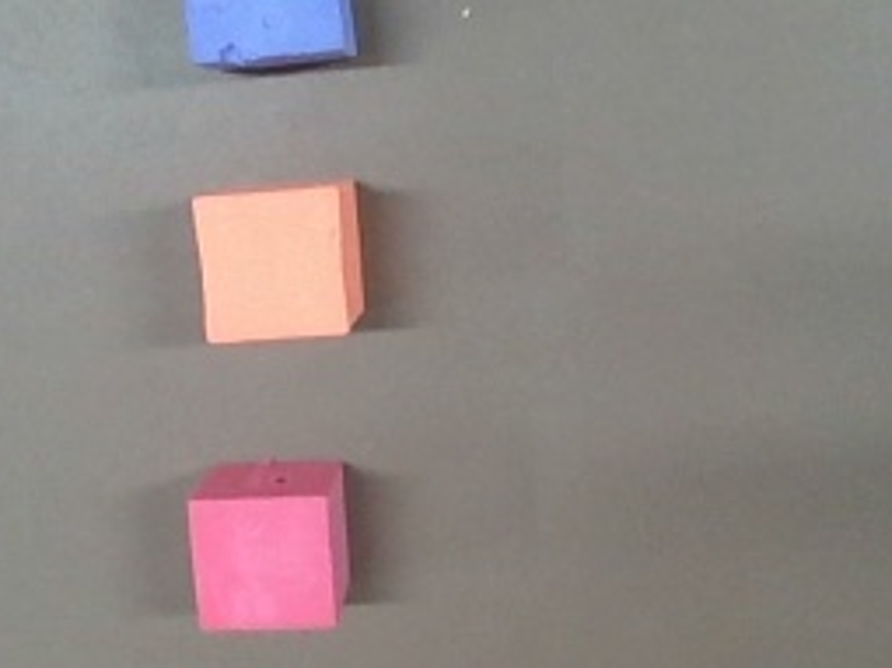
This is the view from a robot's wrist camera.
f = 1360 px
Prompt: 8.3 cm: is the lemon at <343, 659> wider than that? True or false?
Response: Can't see any lemon.

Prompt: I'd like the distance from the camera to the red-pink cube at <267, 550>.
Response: 58.0 cm.

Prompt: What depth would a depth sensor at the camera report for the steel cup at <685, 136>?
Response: Steel cup not visible.

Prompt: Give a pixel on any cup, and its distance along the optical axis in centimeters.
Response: Not in this picture.

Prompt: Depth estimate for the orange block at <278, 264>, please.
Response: 55.1 cm.

